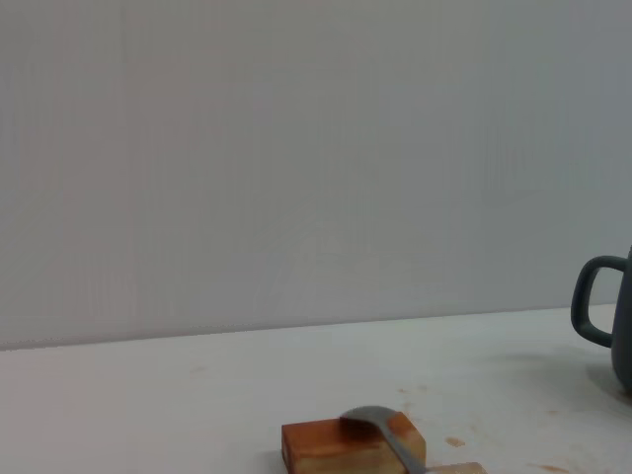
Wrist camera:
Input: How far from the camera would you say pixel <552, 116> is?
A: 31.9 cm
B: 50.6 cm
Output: B
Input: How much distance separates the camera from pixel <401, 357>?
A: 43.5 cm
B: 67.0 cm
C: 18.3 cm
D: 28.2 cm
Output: A
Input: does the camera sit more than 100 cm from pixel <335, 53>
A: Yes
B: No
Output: B
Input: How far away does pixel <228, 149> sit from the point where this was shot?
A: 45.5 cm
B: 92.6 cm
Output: A
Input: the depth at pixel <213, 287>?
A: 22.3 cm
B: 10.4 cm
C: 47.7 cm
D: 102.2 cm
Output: C
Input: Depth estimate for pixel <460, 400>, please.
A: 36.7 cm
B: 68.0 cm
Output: A
